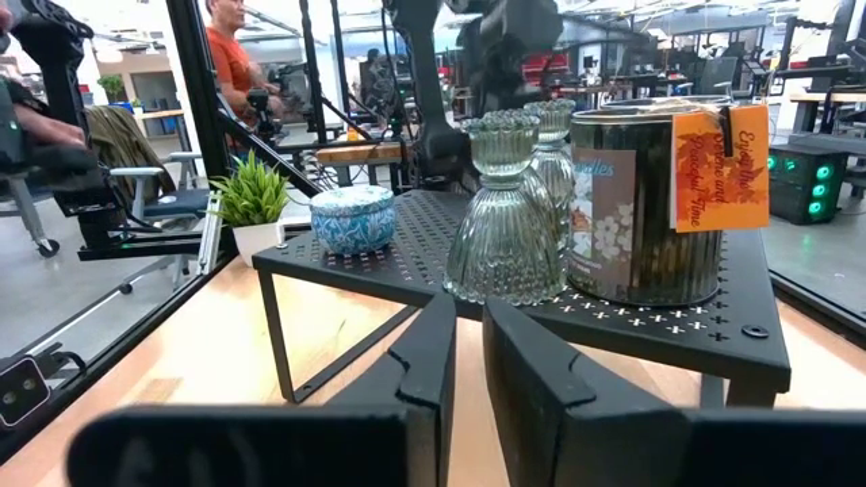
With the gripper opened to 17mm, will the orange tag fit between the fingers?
no

